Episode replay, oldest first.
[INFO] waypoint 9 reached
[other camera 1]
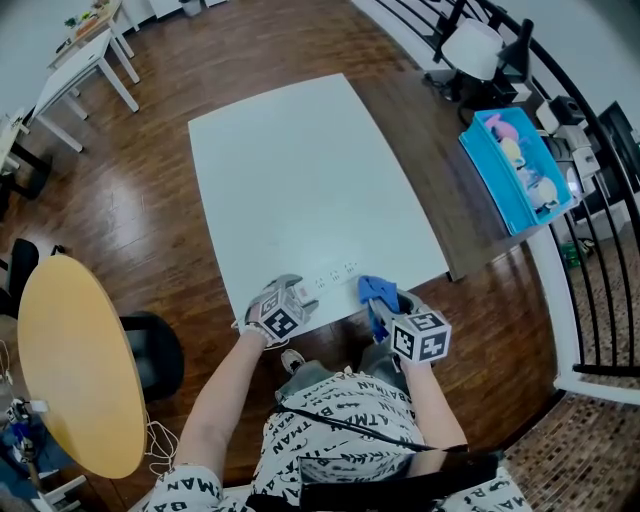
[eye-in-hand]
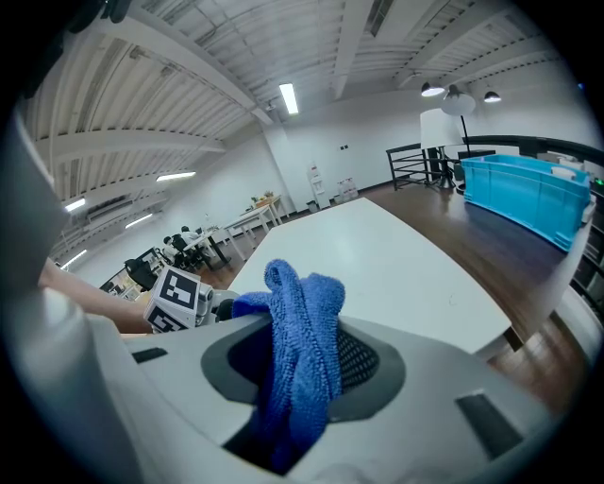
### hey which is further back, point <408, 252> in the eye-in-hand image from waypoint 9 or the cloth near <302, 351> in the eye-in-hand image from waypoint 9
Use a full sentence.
Between point <408, 252> in the eye-in-hand image from waypoint 9 and the cloth near <302, 351> in the eye-in-hand image from waypoint 9, the object deeper in the scene is point <408, 252> in the eye-in-hand image from waypoint 9.

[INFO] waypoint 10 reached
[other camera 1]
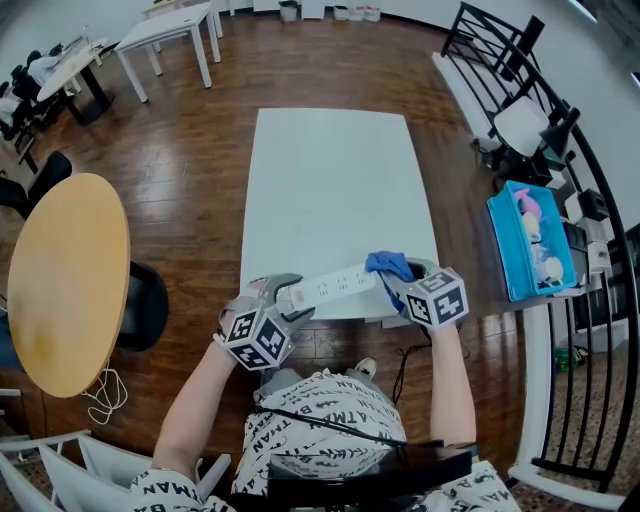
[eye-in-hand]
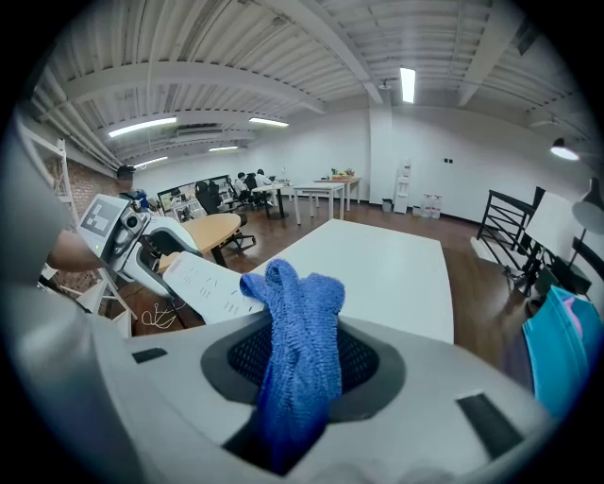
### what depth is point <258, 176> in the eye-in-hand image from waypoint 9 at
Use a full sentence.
The scene depth at point <258, 176> in the eye-in-hand image from waypoint 9 is 13.2 feet.

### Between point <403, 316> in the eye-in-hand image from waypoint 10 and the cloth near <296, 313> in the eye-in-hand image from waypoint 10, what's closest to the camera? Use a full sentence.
From the camera's viewpoint, the closer of point <403, 316> in the eye-in-hand image from waypoint 10 and the cloth near <296, 313> in the eye-in-hand image from waypoint 10 is the cloth near <296, 313> in the eye-in-hand image from waypoint 10.

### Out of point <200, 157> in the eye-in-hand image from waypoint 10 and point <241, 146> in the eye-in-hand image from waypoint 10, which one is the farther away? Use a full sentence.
For point <200, 157> in the eye-in-hand image from waypoint 10 versus point <241, 146> in the eye-in-hand image from waypoint 10, the deeper object is point <241, 146> in the eye-in-hand image from waypoint 10.

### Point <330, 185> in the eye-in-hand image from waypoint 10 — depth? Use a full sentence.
From where the picture was taken, point <330, 185> in the eye-in-hand image from waypoint 10 is about 8.1 feet away.

